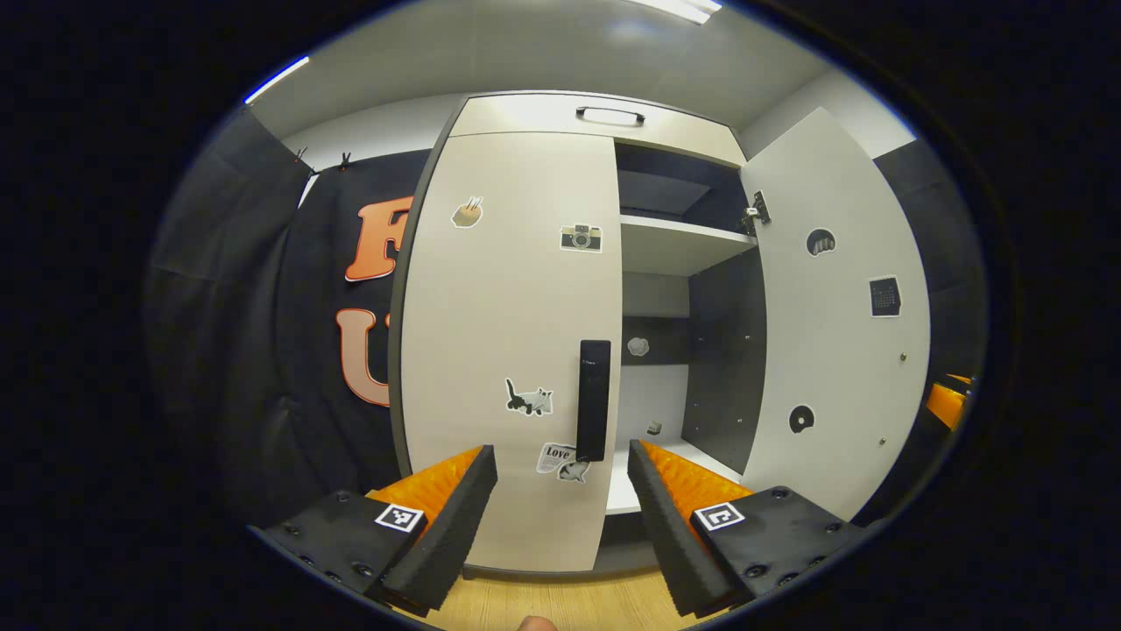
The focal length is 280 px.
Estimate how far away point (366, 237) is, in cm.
70.8
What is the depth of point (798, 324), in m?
0.266
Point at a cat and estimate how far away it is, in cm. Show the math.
Pixel: (531, 401)
Opposite edges: (508, 394), (551, 406)
Size in pixels = sqrt((551 - 508)^2 + (406 - 394)^2) = 45 px
True size: about 5.0 cm
Distance from the camera = focal length * true size / size in pixels = 280 * 5.0 / 45 = 31.1 cm
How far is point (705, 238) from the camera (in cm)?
39.8
